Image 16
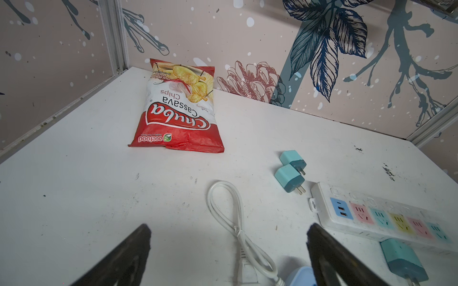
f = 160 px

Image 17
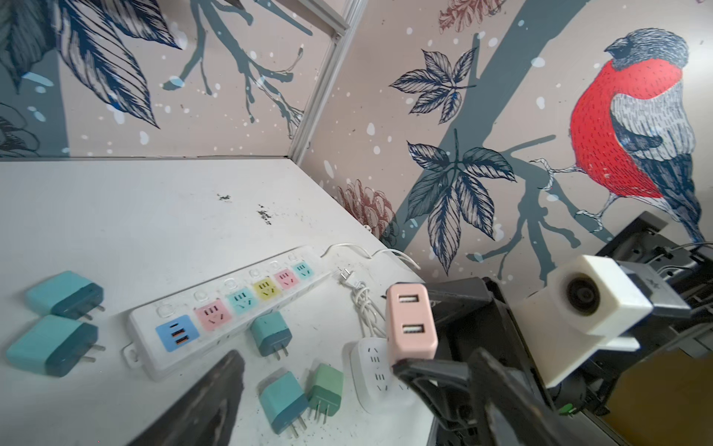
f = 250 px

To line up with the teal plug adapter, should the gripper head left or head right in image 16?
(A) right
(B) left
A

